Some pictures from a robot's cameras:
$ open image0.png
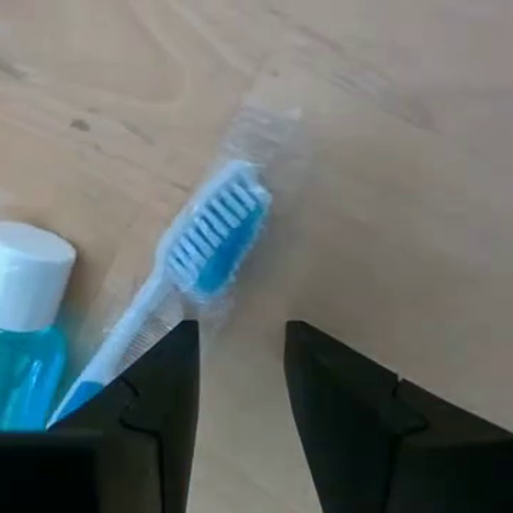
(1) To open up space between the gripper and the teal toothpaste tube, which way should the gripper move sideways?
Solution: Right.
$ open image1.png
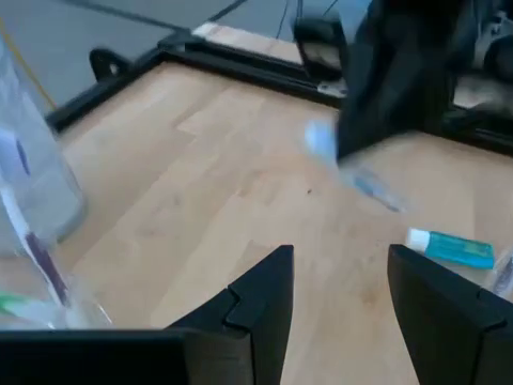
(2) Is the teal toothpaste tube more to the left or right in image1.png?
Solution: Right.
